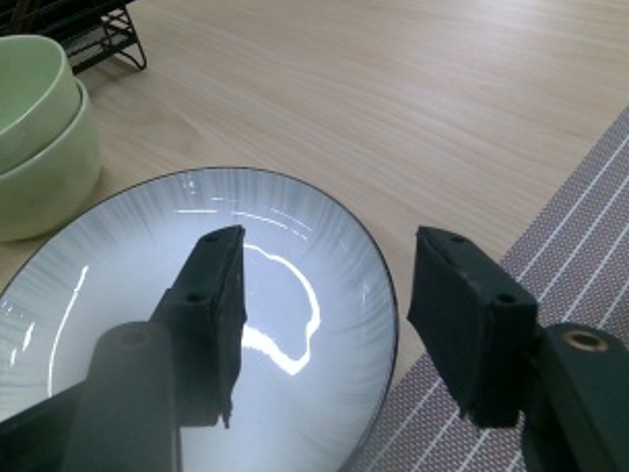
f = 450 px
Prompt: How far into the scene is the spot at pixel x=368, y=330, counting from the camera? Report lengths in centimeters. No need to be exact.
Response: That's 18 cm.

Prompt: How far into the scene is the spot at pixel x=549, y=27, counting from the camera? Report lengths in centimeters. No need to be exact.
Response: That's 38 cm.

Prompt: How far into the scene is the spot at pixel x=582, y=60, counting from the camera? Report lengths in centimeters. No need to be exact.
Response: That's 34 cm.

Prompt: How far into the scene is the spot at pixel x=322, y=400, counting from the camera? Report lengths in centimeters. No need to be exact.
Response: That's 18 cm.

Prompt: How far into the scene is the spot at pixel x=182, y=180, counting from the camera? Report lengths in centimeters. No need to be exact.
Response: That's 24 cm.

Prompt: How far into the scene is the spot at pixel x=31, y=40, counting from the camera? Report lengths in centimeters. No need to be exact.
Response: That's 26 cm.

